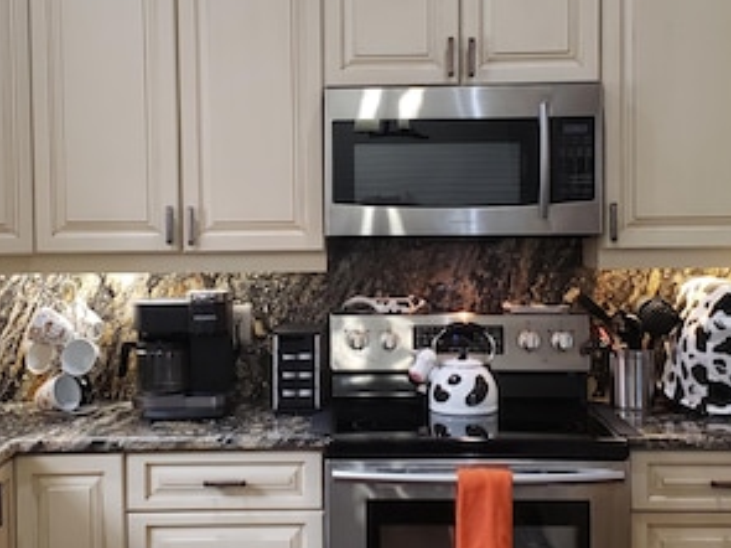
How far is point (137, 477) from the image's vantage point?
8.13 ft

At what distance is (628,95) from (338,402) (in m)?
1.17

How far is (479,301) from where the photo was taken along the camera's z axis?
306cm

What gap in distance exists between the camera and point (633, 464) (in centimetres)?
250

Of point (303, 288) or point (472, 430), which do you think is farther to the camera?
point (303, 288)

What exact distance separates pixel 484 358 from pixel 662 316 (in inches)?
20.9

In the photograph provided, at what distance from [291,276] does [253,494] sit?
2.55 feet

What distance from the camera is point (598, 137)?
2.67 meters

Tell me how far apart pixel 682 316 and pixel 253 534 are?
1.36 metres

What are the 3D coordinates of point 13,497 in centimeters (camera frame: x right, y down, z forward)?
(-88, 56, 245)

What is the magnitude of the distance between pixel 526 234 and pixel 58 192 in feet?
4.24

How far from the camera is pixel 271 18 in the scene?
267 centimetres

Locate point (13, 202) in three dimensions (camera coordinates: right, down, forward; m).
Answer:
(-0.97, -0.20, 2.66)

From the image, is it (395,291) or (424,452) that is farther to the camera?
(395,291)

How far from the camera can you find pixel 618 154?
2.70 metres

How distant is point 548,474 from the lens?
2.44 meters

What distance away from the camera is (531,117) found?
266 cm

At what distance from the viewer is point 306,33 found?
2680mm

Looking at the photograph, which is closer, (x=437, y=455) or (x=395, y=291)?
(x=437, y=455)

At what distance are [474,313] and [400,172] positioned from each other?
0.49 metres

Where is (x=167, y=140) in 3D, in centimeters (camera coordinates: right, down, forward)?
(-55, -37, 268)
